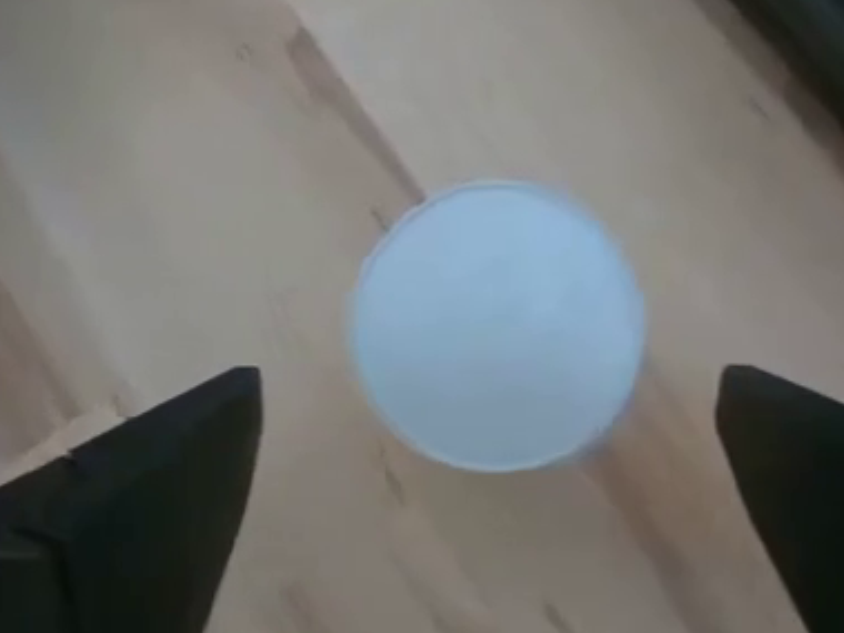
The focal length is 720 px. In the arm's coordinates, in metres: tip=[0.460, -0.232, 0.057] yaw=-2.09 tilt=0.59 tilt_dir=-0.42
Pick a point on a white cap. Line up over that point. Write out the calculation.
White cap: pixel (497, 299)
Where the gripper would land: (492, 393)
Offset right in the image ≈ 0.002 m
Offset up in the image ≈ 0.015 m
Image right, in the arm's axes = (cos(yaw), sin(yaw)) = (cos(-2.09), sin(-2.09)) = (-0.496, -0.868)
Image up, in the arm's axes = (-sin(yaw), cos(yaw)) = (0.868, -0.496)
Move = offset right × image right + offset up × image up = 0.002 × (-0.496, -0.868) + 0.015 × (0.868, -0.496) = (0.012, -0.009) m
Target = tip + move = (0.460, -0.232) + (0.012, -0.009) = (0.472, -0.241) m
Distance to move = √(0.012² + (-0.009)²) = 0.015 m
Already lined up (within 0.02 m)? 0.015 < 0.02, so yes
